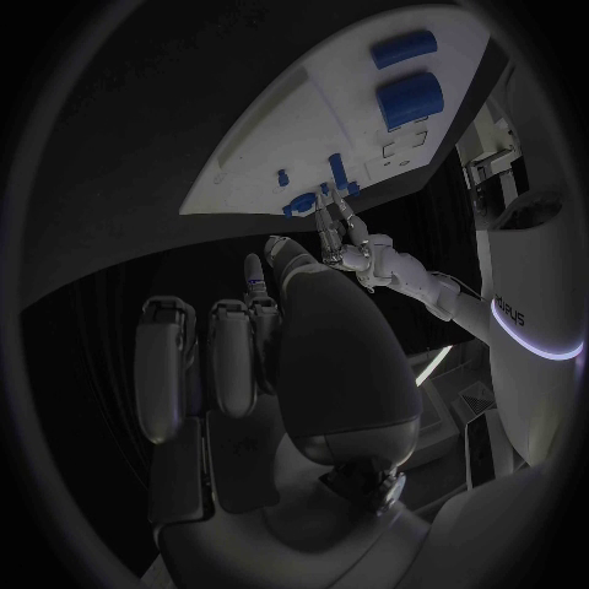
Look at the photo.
[request] Which is at a greater distance from the camera, the surface at (171, 190) or the surface at (357, 182)?
[reply] the surface at (357, 182)
[request] Which is at a greater distance from the camera, the surface at (368, 195) or the surface at (222, 130)?
[reply] the surface at (368, 195)
[request] Which is at a greater distance from the camera, the surface at (183, 234) or the surface at (162, 207)?
[reply] the surface at (183, 234)
[request] Give me the direct distance from the surface at (368, 195) to the surface at (222, 130). (in centimeters)
[reply] 51.6 cm
[request] Depth of the surface at (394, 323) from the viewer? (in centimeters)
[reply] 114.6 cm
